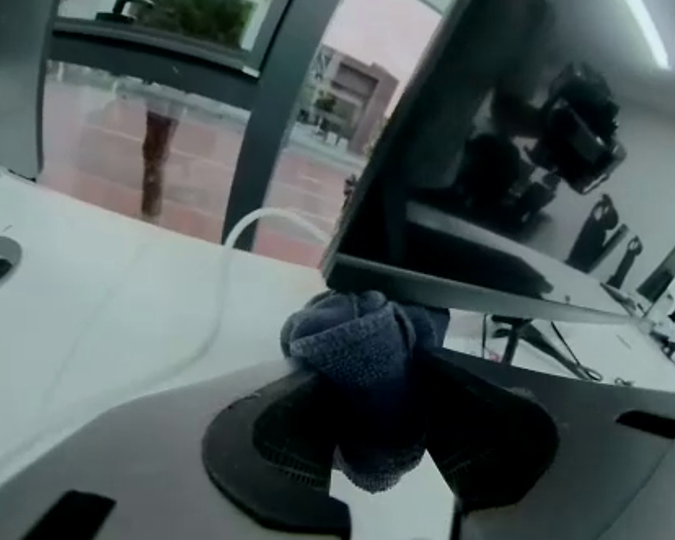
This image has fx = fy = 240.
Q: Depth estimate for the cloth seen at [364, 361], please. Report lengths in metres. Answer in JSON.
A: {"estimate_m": 0.081}
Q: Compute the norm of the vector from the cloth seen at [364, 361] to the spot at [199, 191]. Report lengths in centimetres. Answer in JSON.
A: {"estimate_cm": 60.8}
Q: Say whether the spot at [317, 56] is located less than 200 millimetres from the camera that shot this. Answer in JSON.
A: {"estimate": false}
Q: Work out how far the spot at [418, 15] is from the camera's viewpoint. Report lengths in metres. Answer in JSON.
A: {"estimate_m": 0.314}
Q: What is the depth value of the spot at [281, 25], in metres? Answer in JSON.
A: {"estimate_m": 0.323}
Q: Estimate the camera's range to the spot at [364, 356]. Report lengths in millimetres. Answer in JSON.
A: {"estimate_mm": 81}
